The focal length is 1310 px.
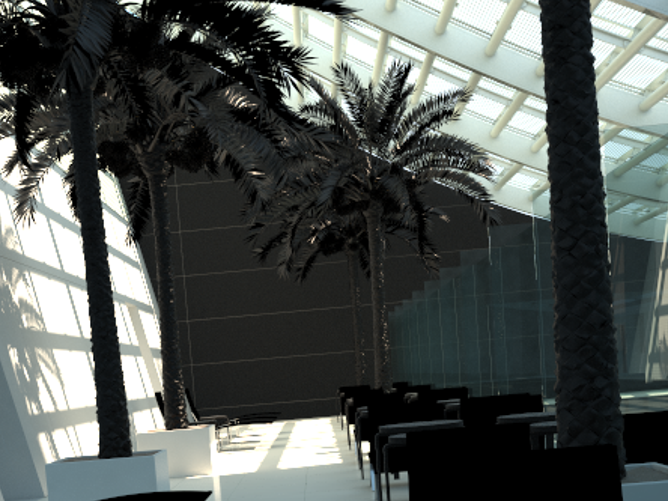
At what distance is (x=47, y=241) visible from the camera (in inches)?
878

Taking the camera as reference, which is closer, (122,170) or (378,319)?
(122,170)

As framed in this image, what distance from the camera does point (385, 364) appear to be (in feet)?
83.3

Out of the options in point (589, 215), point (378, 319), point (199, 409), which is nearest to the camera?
point (589, 215)

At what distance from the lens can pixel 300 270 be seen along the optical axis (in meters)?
35.8

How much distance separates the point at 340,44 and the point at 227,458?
10921 mm

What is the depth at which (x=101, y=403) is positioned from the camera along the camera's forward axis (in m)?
12.1

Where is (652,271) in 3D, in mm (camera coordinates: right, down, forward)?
(2056, 160, 8881)

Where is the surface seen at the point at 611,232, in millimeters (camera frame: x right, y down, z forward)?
(1788, -91, 8900)

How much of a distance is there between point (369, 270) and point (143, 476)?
2435cm

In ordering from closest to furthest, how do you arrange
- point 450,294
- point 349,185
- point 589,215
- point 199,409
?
point 589,215 → point 450,294 → point 349,185 → point 199,409

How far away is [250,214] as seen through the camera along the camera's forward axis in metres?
25.2

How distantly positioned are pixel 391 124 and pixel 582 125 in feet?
65.7

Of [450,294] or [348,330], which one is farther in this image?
[348,330]

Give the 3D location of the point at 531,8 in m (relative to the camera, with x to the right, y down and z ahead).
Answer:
(2.99, -3.59, 21.75)

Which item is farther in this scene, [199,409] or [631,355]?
[199,409]

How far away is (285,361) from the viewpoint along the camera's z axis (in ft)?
121

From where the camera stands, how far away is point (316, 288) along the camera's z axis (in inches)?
1455

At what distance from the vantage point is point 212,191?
122 ft

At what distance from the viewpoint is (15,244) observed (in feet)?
64.0

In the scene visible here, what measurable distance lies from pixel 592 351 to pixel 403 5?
61.9ft

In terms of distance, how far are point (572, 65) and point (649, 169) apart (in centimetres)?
252

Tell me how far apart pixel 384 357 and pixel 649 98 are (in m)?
6.42
